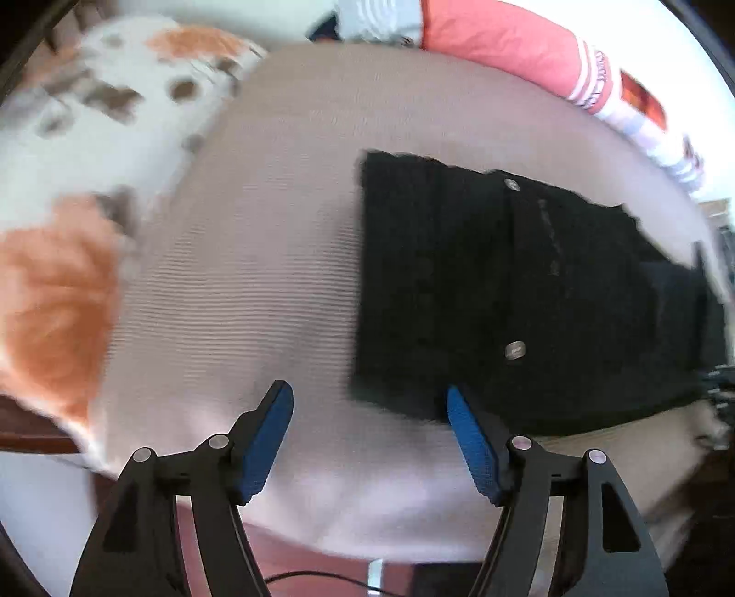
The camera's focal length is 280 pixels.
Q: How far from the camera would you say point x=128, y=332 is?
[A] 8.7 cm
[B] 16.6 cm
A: [B] 16.6 cm
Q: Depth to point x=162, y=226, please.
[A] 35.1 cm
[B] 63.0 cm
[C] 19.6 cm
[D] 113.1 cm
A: [C] 19.6 cm
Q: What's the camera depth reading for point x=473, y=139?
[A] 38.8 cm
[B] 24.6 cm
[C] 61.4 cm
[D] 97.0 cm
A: [B] 24.6 cm
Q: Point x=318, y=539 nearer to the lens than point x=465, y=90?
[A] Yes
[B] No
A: [A] Yes
